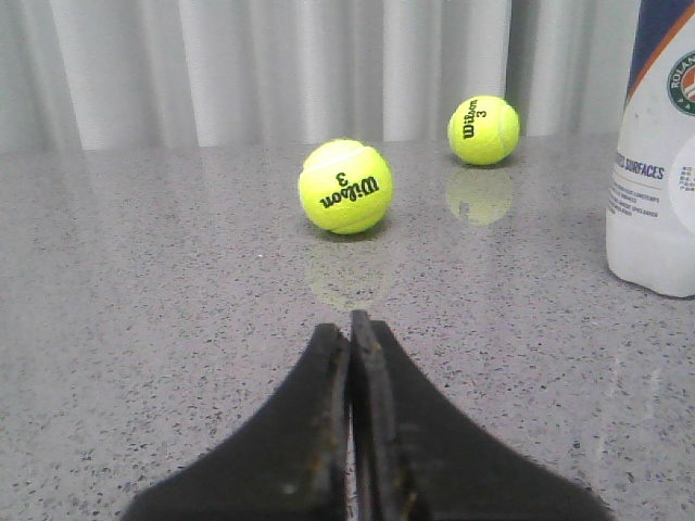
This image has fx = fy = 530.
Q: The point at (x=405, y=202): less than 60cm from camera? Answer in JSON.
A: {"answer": true}
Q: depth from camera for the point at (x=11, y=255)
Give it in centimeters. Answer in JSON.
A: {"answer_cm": 37.7}
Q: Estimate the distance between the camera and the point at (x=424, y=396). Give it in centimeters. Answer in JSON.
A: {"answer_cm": 8.2}
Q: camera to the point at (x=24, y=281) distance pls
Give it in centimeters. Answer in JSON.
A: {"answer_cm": 33.8}
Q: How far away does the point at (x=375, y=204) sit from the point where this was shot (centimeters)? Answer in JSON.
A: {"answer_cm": 36.3}
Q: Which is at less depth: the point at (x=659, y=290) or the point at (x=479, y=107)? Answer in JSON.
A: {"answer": "point at (x=659, y=290)"}
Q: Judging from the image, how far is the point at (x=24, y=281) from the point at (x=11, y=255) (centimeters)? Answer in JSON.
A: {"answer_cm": 5.2}
